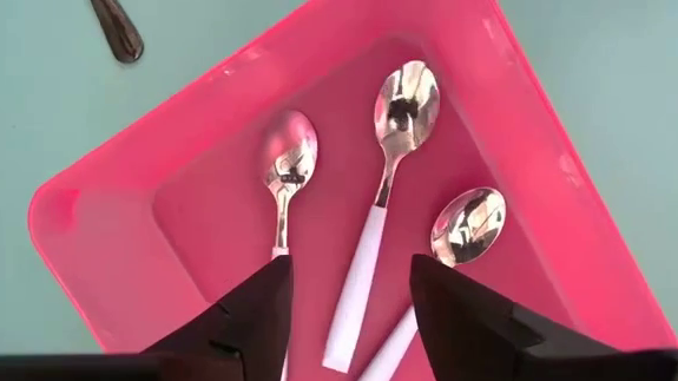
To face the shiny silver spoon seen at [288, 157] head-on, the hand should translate 3 cm to the left and 2 cm up.
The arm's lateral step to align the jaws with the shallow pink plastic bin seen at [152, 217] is 10 cm to the left.
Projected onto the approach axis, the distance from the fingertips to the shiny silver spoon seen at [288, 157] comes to 10 cm.
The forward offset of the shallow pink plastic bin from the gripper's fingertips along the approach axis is 10 cm.
